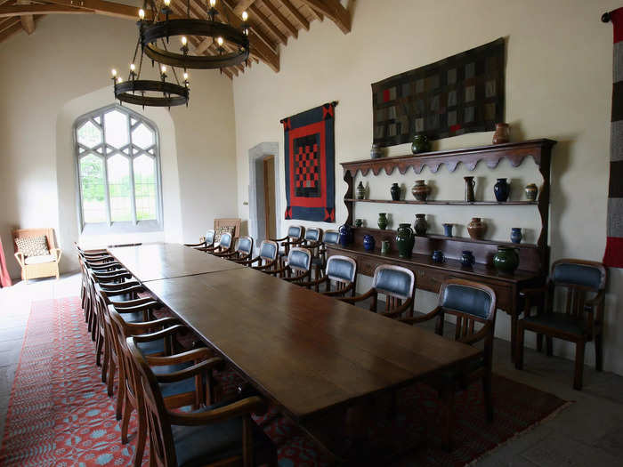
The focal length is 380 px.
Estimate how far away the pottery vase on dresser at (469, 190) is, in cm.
371.4
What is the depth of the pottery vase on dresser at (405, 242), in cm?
408.6
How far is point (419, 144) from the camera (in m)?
4.113
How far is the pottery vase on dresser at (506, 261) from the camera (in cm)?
319.3
